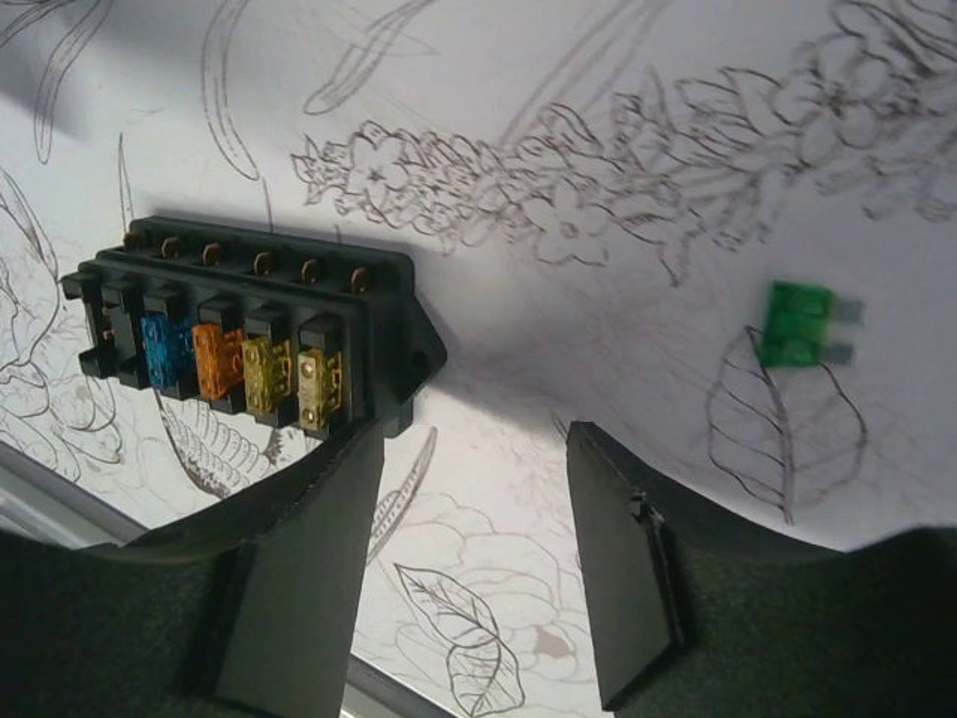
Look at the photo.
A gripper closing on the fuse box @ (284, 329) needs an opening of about 2.0 in.
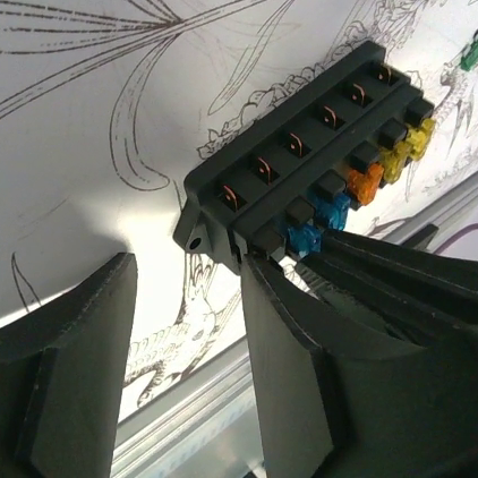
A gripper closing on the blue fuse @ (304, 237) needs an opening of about 0.4 in.
